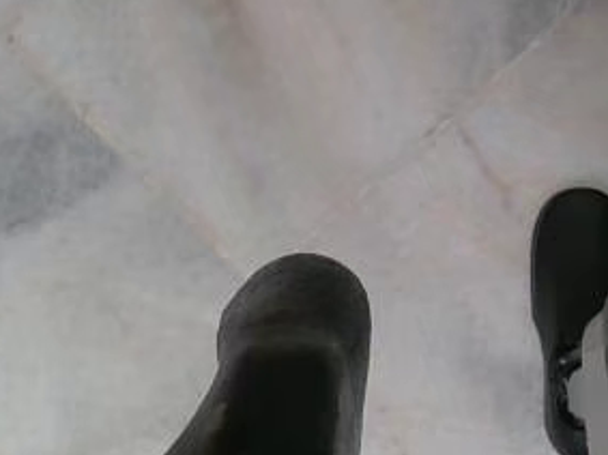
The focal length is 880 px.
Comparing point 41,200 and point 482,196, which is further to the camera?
point 41,200

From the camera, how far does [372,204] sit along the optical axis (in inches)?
24.52

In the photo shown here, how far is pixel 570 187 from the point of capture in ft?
1.938

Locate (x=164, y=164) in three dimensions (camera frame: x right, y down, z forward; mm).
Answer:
(-98, -45, 655)

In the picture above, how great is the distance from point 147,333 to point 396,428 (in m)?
0.196

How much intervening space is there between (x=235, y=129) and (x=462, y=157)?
6.42 inches

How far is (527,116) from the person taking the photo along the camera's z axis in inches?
23.39

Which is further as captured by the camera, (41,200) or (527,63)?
(41,200)

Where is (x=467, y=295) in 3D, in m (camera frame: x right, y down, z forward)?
(0.115, 0.048, 0.612)

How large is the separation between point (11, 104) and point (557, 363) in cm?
43.4

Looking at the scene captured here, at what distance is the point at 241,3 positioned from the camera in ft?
2.080

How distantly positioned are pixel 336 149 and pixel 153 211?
5.58 inches

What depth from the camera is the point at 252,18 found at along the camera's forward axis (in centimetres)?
63.3

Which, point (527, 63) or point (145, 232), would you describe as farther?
point (145, 232)

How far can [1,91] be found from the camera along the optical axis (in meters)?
0.679

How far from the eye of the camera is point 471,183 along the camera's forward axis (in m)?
0.606

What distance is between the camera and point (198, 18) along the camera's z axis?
25.26 inches

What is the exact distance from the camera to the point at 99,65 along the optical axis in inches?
26.00

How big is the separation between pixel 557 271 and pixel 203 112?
0.899 ft

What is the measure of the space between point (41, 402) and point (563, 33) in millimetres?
468

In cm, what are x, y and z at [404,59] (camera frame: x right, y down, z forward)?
(7.1, -11.7, 61.1)
